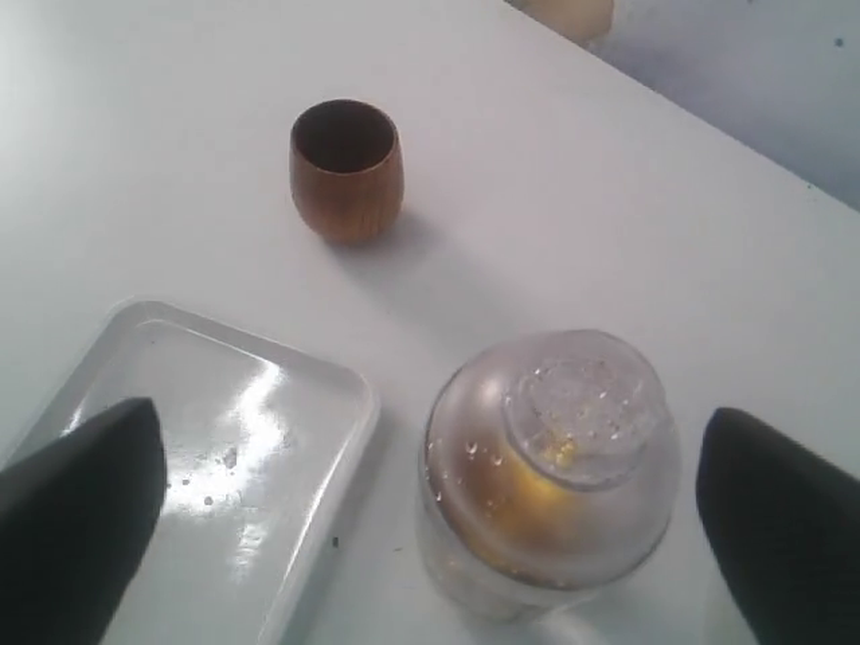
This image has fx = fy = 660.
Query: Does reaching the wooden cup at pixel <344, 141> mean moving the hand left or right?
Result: My answer: left.
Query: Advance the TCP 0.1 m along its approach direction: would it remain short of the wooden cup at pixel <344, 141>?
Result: yes
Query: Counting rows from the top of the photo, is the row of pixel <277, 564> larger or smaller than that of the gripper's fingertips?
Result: The row number is larger for pixel <277, 564>.
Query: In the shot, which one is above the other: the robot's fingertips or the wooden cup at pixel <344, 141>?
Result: In the shot, the wooden cup at pixel <344, 141> is above the robot's fingertips.
